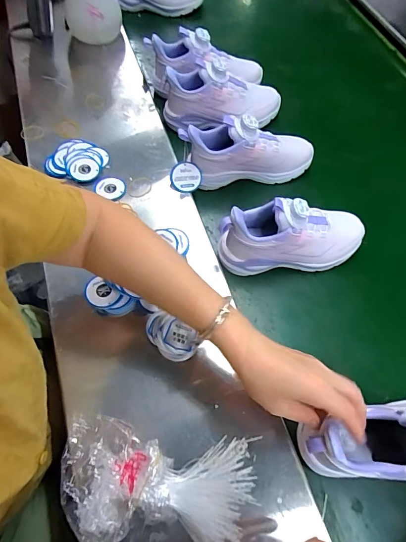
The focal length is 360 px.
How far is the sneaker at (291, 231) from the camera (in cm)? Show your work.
Edge pixels: (218, 240), (365, 230)
Physical size across the line of sight ≈ 21.3 cm
Size in pixels = √((365 - 218)² + (240 - 230)²) = 147 px
Distance = focal length · physical size / size in pixels = 360 · 21.3 / 147 = 52.2 cm
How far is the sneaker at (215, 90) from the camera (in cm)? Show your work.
Edge pixels: (164, 103), (281, 99)
Physical size across the line of sight ≈ 21.0 cm
Size in pixels = √((281 - 164)² + (103 - 99)²) = 117 px
Distance = focal length · physical size / size in pixels = 360 · 21.0 / 117 = 64.6 cm
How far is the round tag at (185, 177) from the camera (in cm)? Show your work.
Edge pixels: (169, 177), (201, 177)
Physical size across the line of sight ≈ 5.2 cm
Size in pixels = 201 - 169 = 32 px
Distance = focal length · physical size / size in pixels = 360 · 5.2 / 32 = 58.5 cm
